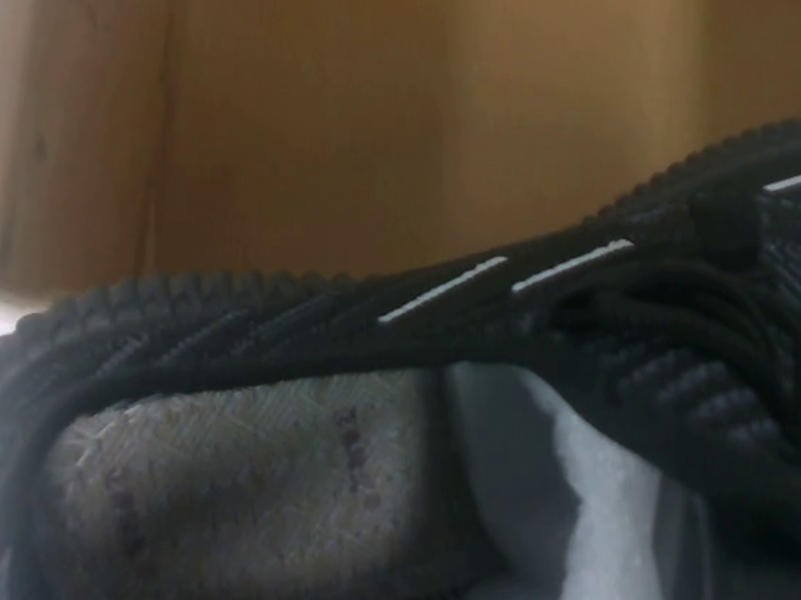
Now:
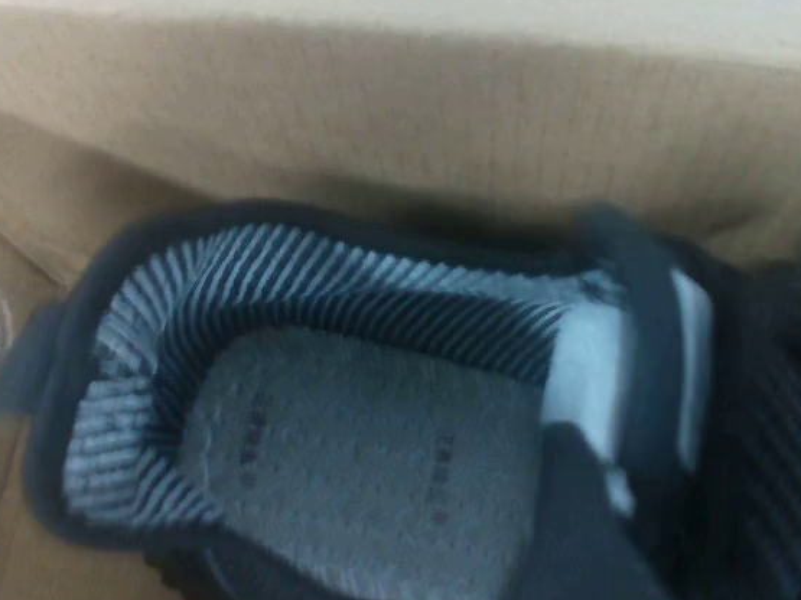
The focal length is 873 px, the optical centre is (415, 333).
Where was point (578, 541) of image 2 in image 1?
on the gripper
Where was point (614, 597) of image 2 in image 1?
on the gripper
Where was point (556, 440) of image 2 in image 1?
on the gripper
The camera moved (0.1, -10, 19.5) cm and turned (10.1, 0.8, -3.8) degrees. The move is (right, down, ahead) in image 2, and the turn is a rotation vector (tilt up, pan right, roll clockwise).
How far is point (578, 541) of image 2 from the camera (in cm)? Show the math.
In image 1: it moves with the camera, so can't triangulate
Estimated depth ≈ 8.6 cm
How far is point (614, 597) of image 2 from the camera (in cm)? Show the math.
In image 1: it moves with the camera, so can't triangulate
Estimated depth ≈ 7.6 cm
